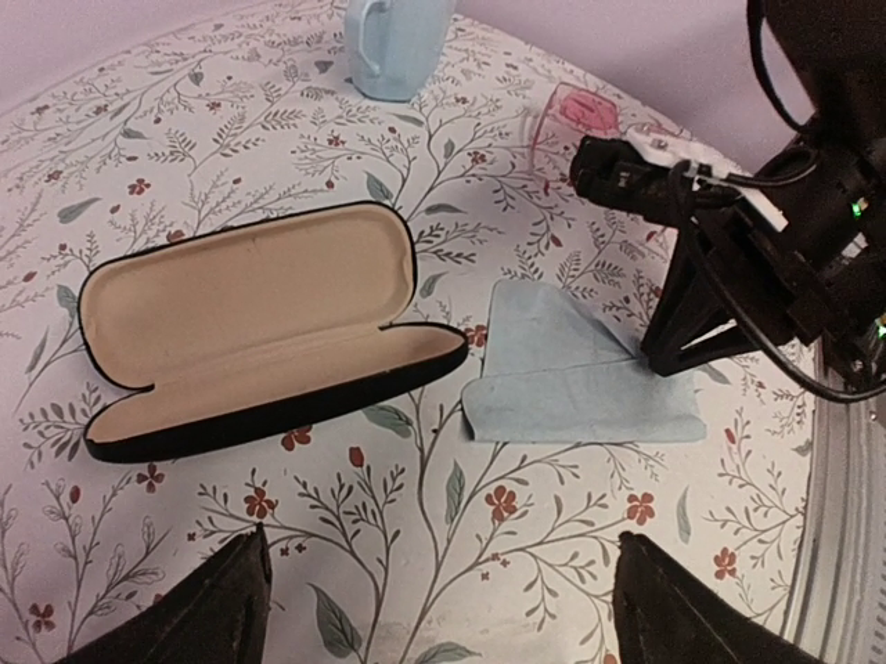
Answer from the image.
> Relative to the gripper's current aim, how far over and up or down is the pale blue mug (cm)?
3.4 left, 14.8 up
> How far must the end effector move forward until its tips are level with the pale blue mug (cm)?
30.2
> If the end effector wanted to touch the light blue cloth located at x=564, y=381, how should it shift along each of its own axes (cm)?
6.5 right, 4.3 down, 14.3 forward
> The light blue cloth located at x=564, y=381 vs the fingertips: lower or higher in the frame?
higher
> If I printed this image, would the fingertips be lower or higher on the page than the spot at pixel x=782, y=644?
higher
